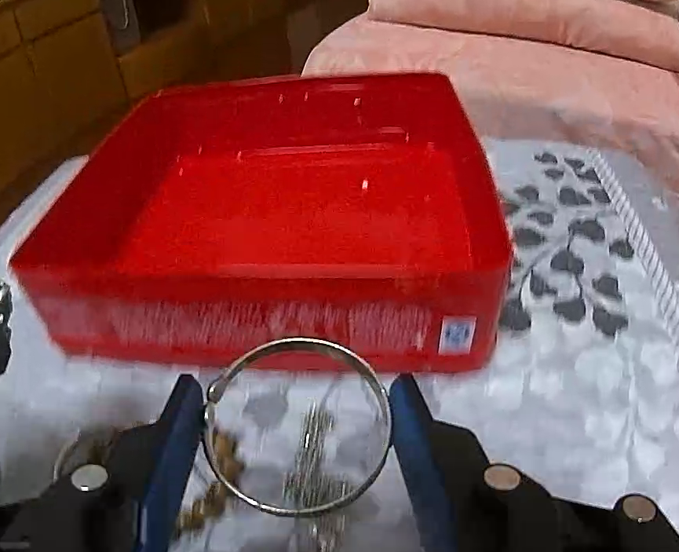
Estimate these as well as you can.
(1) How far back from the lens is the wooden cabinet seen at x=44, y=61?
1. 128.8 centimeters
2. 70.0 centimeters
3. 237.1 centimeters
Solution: 1
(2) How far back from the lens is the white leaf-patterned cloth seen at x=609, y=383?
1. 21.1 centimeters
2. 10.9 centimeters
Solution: 1
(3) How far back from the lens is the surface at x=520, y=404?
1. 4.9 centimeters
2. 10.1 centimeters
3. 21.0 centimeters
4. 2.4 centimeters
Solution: 3
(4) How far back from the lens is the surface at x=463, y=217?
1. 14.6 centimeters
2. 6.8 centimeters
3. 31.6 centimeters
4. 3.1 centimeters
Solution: 3
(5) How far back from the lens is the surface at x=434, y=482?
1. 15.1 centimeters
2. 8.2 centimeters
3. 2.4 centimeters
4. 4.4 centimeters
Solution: 2
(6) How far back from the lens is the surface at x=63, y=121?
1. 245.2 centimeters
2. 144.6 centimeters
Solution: 2
